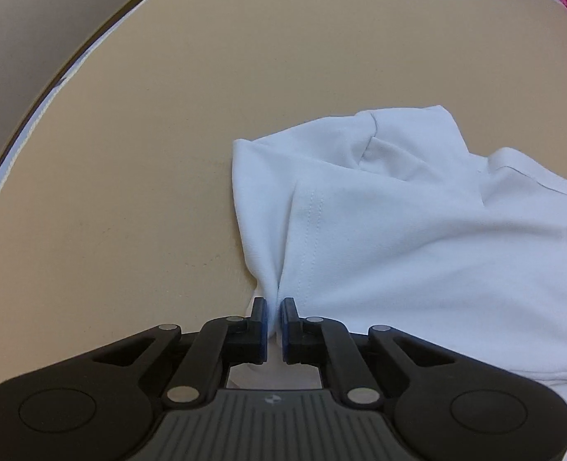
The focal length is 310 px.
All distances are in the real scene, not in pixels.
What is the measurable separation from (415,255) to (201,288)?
0.478 feet

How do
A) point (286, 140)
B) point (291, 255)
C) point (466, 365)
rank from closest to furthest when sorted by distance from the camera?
point (466, 365) → point (291, 255) → point (286, 140)

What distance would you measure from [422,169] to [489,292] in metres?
0.10

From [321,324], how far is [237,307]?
11.3 cm

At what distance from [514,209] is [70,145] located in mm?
429

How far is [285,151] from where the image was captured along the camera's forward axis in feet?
0.66

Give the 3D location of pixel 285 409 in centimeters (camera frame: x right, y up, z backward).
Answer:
(0.1, -3.7, -5.6)

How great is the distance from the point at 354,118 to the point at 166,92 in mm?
195

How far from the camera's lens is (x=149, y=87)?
11.11 inches

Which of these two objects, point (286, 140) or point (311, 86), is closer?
point (286, 140)

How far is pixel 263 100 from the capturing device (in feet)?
0.88

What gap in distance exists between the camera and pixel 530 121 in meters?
0.28

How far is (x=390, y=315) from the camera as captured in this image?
171 millimetres

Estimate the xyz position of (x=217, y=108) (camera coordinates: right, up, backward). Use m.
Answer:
(-0.061, 0.114, -0.267)

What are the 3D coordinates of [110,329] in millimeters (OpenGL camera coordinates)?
(-130, -75, -198)

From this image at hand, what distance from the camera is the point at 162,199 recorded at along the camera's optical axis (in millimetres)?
234

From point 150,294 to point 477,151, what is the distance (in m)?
0.32

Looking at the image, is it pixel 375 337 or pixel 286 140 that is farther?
pixel 286 140

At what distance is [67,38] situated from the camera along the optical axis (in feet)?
2.90

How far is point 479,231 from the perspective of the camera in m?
0.18

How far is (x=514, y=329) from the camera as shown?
0.17 metres

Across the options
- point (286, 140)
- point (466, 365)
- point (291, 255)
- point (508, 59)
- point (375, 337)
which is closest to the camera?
point (466, 365)

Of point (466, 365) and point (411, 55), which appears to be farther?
point (411, 55)
